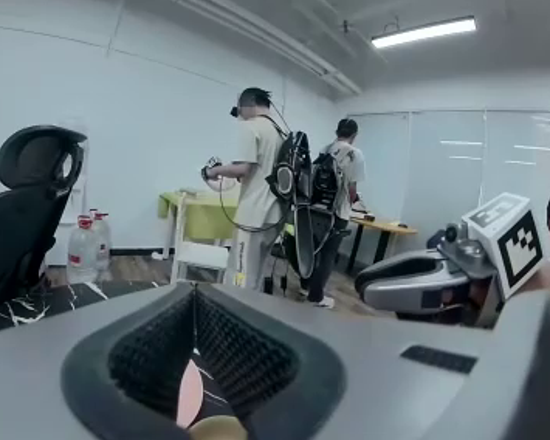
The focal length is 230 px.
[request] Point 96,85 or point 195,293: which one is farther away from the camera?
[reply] point 96,85
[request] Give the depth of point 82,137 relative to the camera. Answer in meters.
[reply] Somewhere near 0.44m.
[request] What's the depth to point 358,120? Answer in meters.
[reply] Roughly 3.84m.
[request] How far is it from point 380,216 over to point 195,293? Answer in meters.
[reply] I'd say 3.89m.
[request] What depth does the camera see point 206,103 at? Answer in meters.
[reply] 2.30m, roughly.
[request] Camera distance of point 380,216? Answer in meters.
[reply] Maybe 3.64m.
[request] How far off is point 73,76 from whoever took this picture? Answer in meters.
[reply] Depth: 1.26m.
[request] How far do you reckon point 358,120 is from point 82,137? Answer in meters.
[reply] Just about 4.17m.
